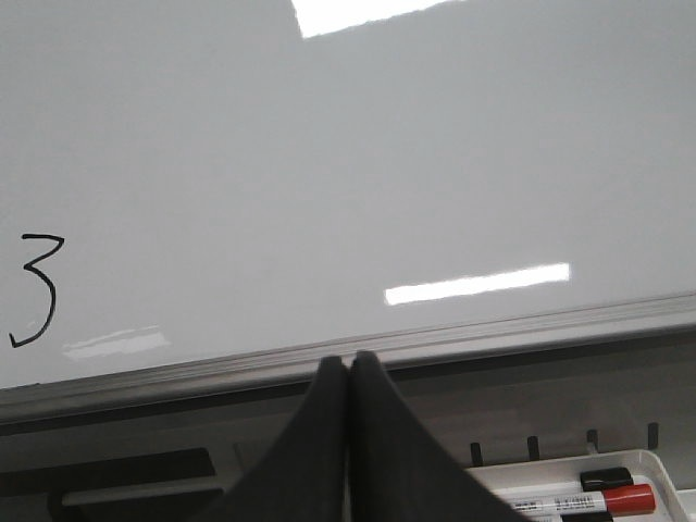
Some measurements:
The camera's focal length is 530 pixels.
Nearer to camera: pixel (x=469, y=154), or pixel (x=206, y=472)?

pixel (x=469, y=154)

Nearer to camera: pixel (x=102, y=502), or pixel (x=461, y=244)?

pixel (x=461, y=244)

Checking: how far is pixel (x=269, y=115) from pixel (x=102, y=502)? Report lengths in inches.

approx. 13.1 in

